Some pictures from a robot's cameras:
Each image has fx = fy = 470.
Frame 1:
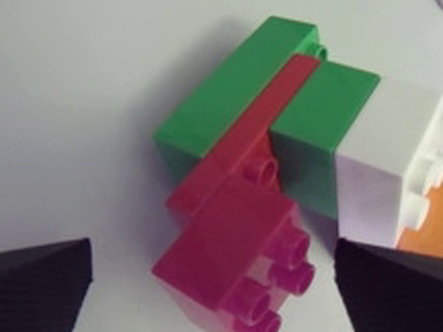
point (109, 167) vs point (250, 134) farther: point (109, 167)
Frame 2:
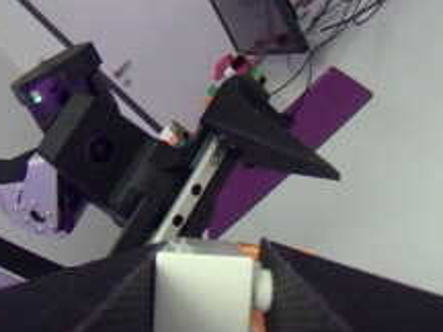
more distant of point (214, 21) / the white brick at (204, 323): point (214, 21)
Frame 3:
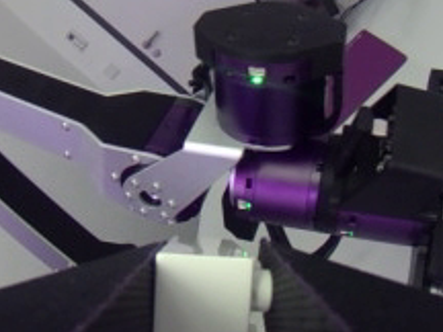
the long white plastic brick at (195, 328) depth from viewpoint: 4.2 inches
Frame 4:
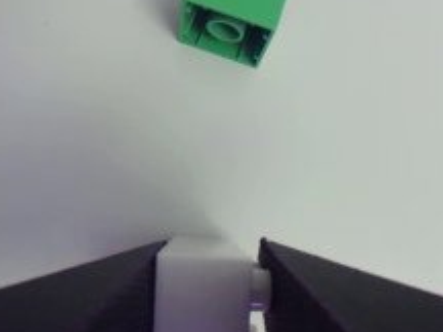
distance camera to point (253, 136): 6.5 inches
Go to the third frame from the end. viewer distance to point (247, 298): 4.3 inches
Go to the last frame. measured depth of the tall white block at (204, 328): 4.2 inches
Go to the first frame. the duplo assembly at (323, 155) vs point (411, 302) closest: point (411, 302)
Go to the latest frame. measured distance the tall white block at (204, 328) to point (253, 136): 3.1 inches
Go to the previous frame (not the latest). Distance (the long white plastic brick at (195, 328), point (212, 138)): 5.4 inches
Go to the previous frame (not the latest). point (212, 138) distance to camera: 9.2 inches
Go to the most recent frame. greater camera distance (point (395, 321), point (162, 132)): point (162, 132)
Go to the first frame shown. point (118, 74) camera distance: 6.4 inches
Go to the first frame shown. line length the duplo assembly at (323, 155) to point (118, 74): 3.3 inches
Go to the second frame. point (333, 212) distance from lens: 21.4 inches
